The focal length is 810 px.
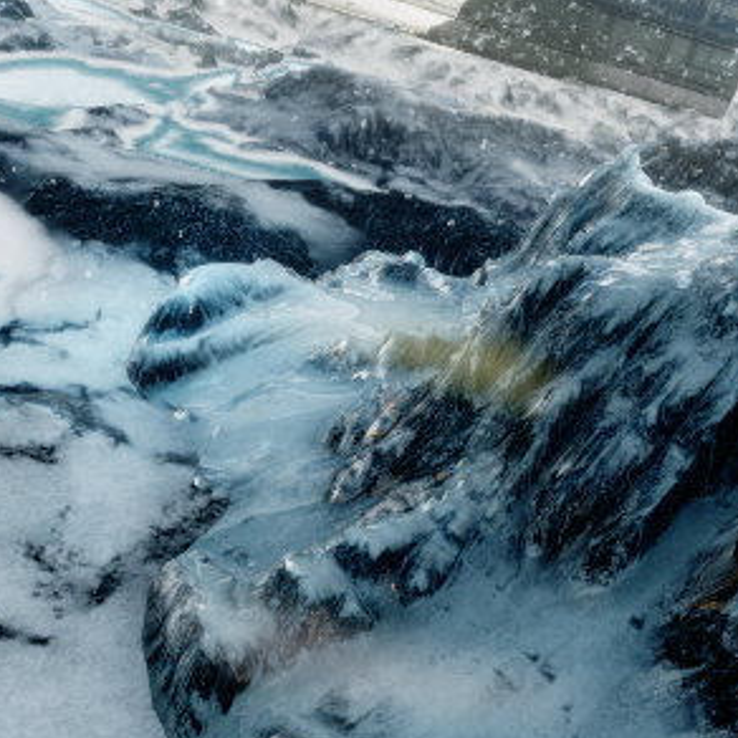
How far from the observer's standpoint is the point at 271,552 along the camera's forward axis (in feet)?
20.9

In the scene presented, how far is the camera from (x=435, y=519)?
546cm

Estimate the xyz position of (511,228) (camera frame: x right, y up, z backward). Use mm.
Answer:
(2519, 2364, -14616)

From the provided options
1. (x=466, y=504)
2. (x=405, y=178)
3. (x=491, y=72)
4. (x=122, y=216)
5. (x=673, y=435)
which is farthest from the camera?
(x=491, y=72)

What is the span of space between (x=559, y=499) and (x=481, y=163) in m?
16.1

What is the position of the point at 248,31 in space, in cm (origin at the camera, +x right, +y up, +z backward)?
(-415, 1150, -3036)

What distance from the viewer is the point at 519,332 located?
610 cm

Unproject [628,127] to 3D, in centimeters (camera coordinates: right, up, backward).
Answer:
(1000, 904, -3248)

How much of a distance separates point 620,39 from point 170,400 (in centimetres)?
3137

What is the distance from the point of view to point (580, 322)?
574 cm

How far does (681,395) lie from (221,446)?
14.9 ft

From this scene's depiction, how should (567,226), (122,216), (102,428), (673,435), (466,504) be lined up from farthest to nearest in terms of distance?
(122,216), (567,226), (102,428), (466,504), (673,435)

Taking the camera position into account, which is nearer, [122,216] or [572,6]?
[122,216]

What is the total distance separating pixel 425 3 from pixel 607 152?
13641 mm

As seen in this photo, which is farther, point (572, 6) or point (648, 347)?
point (572, 6)

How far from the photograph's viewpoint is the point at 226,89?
2208 cm

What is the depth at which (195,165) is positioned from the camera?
17.4 m

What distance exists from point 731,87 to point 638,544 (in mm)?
35286

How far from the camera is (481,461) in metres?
5.74

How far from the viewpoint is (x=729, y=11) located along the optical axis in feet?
149

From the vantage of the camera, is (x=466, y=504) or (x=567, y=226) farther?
(x=567, y=226)

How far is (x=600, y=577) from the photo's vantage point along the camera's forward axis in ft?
16.1

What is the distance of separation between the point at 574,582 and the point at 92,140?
1371 cm
